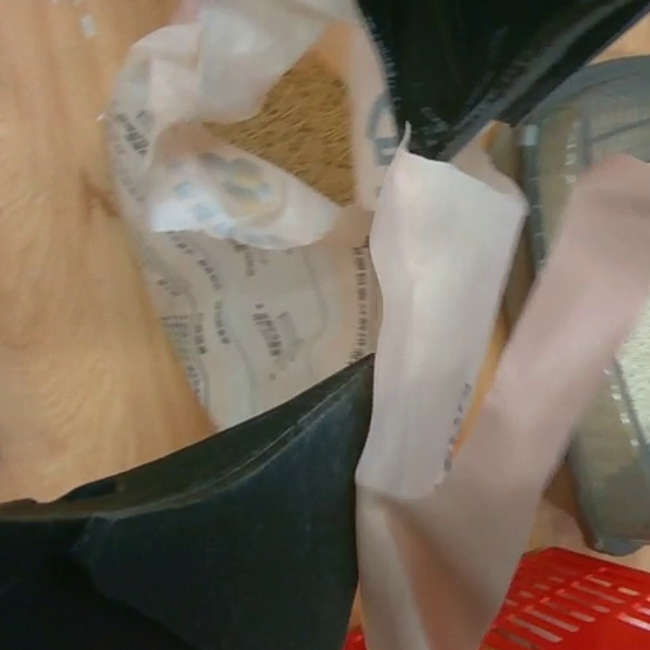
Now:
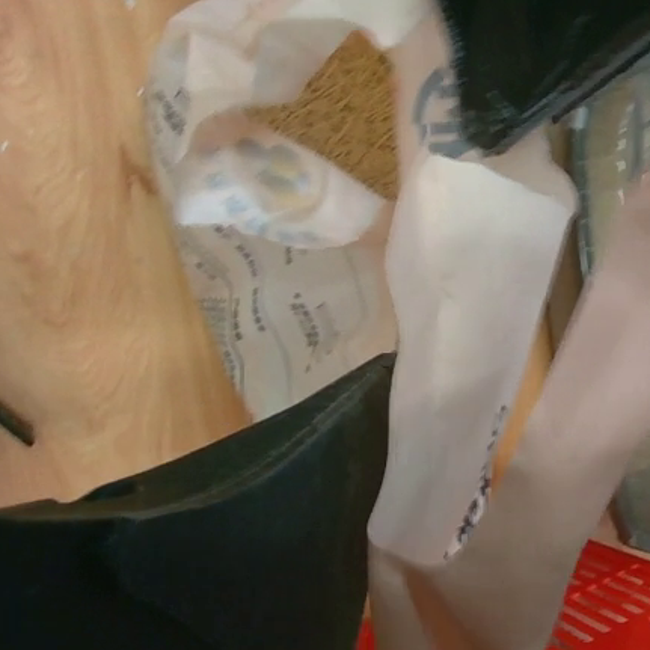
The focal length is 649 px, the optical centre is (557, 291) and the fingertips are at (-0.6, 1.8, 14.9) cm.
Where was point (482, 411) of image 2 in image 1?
[451, 384]
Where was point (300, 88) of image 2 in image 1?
[257, 105]
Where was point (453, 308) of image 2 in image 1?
[426, 287]
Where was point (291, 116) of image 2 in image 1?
[251, 137]
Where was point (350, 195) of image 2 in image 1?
[310, 203]
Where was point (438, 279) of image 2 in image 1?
[414, 260]
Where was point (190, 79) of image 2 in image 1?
[152, 100]
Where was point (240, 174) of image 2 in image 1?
[205, 182]
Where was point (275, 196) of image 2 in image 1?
[239, 203]
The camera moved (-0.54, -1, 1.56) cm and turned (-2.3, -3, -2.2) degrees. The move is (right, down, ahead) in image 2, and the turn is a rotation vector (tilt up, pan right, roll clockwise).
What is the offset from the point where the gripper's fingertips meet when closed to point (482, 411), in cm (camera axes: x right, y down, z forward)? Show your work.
Same point in image 1: (451, 384)
Lens distortion: small
With the camera's turn undone = (451, 384) rotated by (2.3, 3, 2.2) degrees = (483, 354)
Shift in y = 354 - 411 = -57 px
Pixels from centre = 354 - 291 = 63 px
Depth = (focal length * move down - pixels from centre * move ahead) / shift = (649 * (-1) - 63 * 1.56) / (-57) = (-649 - 98.28) / (-57) = -747.28 / (-57) = 13.1 cm
Right of the camera = (x - centre x) * depth / focal length = (482 - 557) * 13.1 / 649 = -1.5 cm
Down from the camera = (y - centre y) * depth / focal length = (411 - 291) * 13.1 / 649 = 2.4 cm
Offset = (right, down, depth) - fingertips = (-1.5, 2.4, 13.1) - (-0.6, 1.8, 14.9) = (-0.9, 0.6, -1.8) cm
Between the fingers? maybe
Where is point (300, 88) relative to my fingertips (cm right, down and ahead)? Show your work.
Same point in image 1: (257, 105)
Lens distortion: small
With the camera's turn undone = (257, 105) rotated by (2.3, 3, 2.2) degrees = (302, 70)
Shift in y = 70 - 88 = -18 px
Pixels from centre = 70 - 291 = -221 px
Depth = (focal length * move down - pixels from centre * move ahead) / shift = (649 * (-1) - (-221) * 1.56) / (-18) = (-649 - (-344.76)) / (-18) = -304.24 / (-18) = 16.9 cm
Right of the camera = (x - centre x) * depth / focal length = (300 - 557) * 16.9 / 649 = -6.7 cm
Down from the camera = (y - centre y) * depth / focal length = (88 - 291) * 16.9 / 649 = -5.3 cm
Offset = (right, down, depth) - fingertips = (-6.7, -5.3, 16.9) - (-0.6, 1.8, 14.9) = (-6.1, -7.1, 2.0) cm
Between the fingers? no
